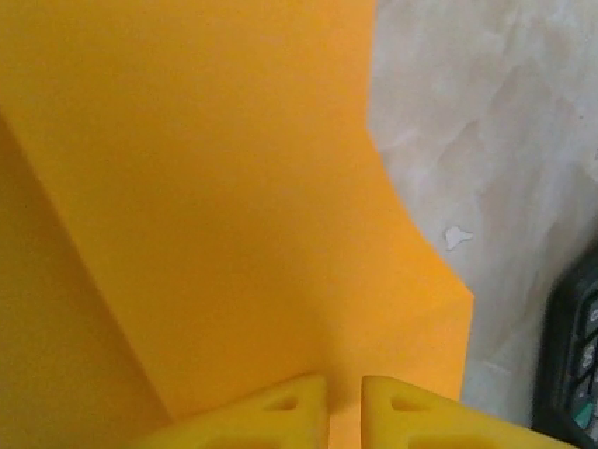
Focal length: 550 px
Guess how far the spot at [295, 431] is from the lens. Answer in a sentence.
The distance from the camera to the spot at [295, 431] is 2.8 in.
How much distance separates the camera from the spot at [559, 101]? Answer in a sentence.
The photo places the spot at [559, 101] at a depth of 6.8 in.
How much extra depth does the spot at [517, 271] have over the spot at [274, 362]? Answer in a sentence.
The difference in camera distance, the spot at [517, 271] minus the spot at [274, 362], is 3.6 in.
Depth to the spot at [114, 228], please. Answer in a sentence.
From the look of it, the spot at [114, 228] is 2.8 in from the camera.
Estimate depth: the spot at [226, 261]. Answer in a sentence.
From where the picture was taken, the spot at [226, 261] is about 3.2 in away.
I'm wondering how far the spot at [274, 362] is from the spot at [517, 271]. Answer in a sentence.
The real-world distance between the spot at [517, 271] and the spot at [274, 362] is approximately 4.8 in.
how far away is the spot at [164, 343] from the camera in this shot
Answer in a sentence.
Along the camera's viewing axis, the spot at [164, 343] is 3.1 in out.
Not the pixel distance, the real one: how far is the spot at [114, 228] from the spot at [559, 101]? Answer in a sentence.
Measured point to point, the spot at [114, 228] and the spot at [559, 101] are 6.1 in apart.
